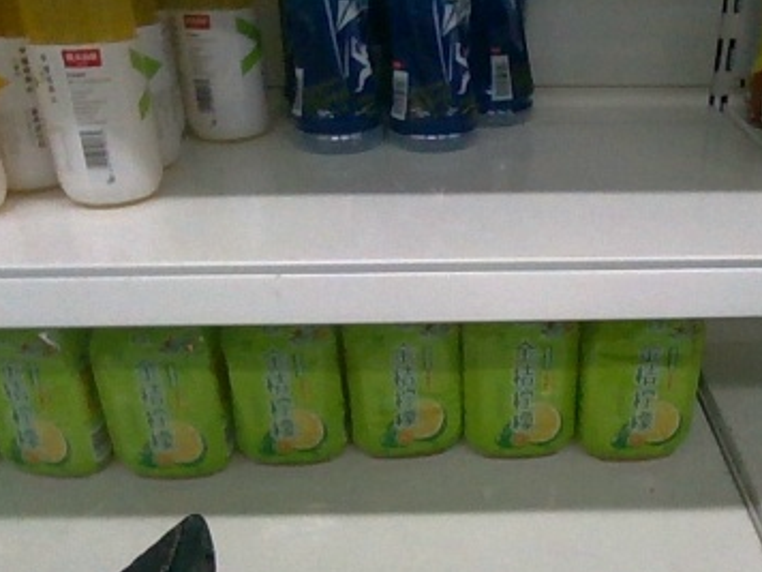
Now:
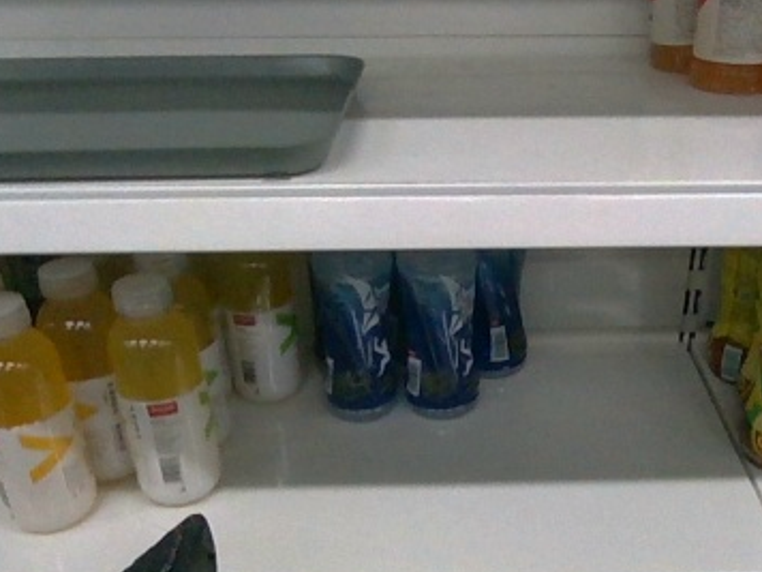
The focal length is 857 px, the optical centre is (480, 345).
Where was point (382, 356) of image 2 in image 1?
[361, 67]
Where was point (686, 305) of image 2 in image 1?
[717, 58]
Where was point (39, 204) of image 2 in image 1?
out of view
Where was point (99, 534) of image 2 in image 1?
[6, 229]
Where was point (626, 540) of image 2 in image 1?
[659, 233]
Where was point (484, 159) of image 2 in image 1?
out of view
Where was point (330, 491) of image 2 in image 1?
[295, 198]
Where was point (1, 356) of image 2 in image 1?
out of view
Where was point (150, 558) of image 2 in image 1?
on the gripper
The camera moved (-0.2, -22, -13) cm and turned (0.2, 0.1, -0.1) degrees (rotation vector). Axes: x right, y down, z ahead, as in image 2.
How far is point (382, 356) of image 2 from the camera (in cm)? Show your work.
Match in image 1: (361, 67)
Lens distortion: small
Without the rotation = (361, 67) rotated by (-0.2, -0.1, 0.1) degrees = (360, 70)
Shift in y = 70 - 356 = -286 px
Pixels from centre = 70 - 345 = -275 px
Depth = (focal length * move down - pixels from centre * move ahead) / shift = (857 * (-22) - (-275) * (-13)) / (-286) = (-18854 - 3575) / (-286) = -22429 / (-286) = 78.4 cm
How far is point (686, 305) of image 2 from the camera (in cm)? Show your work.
Match in image 1: (717, 58)
Lens distortion: small
Without the rotation = (717, 58) rotated by (-0.2, -0.1, 0.1) degrees = (716, 62)
Shift in y = 62 - 305 = -243 px
Pixels from centre = 62 - 345 = -283 px
Depth = (focal length * move down - pixels from centre * move ahead) / shift = (857 * (-22) - (-283) * (-13)) / (-243) = (-18854 - 3679) / (-243) = -22533 / (-243) = 92.7 cm
